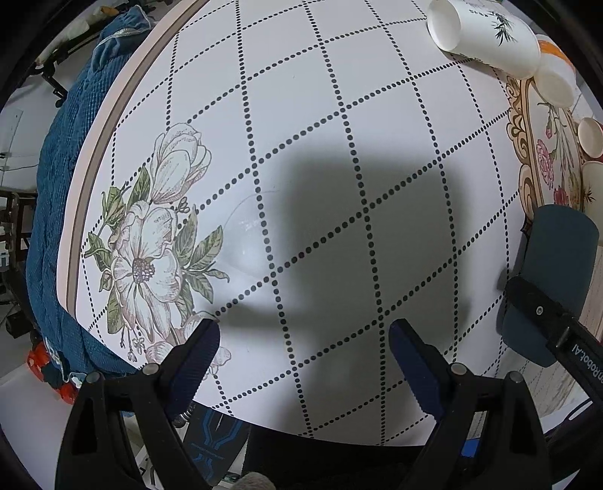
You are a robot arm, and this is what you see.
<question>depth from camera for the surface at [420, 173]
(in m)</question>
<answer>0.195 m</answer>
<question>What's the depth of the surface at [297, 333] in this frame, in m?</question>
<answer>0.220 m</answer>
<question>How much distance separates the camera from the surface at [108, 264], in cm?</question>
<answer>22.4 cm</answer>
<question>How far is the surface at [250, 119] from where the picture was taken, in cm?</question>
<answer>19.1 cm</answer>
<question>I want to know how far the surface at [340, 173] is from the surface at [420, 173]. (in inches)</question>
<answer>3.2 in</answer>
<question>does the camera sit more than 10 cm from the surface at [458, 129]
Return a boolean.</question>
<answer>true</answer>
